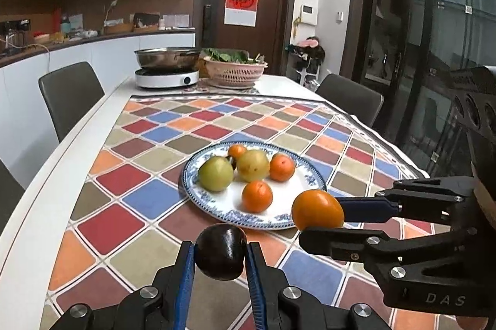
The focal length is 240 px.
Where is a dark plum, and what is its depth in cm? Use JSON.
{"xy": [222, 252], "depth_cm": 10.8}
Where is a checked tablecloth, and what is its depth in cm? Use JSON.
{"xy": [153, 197], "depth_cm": 31.9}
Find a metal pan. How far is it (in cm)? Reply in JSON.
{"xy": [166, 60], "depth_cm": 72.1}
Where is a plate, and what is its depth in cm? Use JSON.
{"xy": [223, 201], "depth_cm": 31.2}
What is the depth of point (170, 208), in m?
0.30
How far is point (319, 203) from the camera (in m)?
0.14
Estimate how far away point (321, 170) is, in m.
0.40
